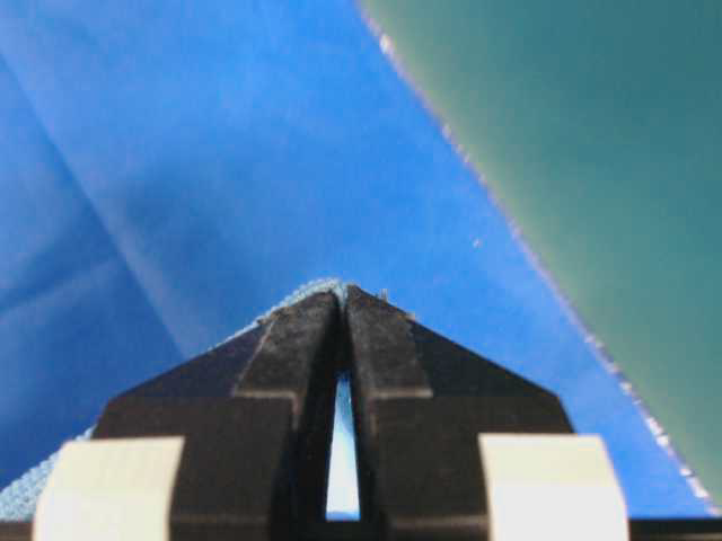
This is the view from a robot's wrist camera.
Q: Say the depth of the spot at (41, 24). (Unit: centimetres) Format: JSON
A: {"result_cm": 33.6}
Q: Does the spot at (542, 166) fall at a range of less than 20 centimetres from the camera? Format: JSON
A: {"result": false}
Q: Given 60 centimetres, is the spot at (710, 108) nearer the camera than that? Format: JSON
A: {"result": true}
Q: How far is the spot at (429, 277) from me, looking through this camera (centimetres)? Format: JSON
A: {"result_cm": 34.0}
Q: Can you tell how far the spot at (430, 156) is from the camera (centimetres)? Format: JSON
A: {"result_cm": 35.9}
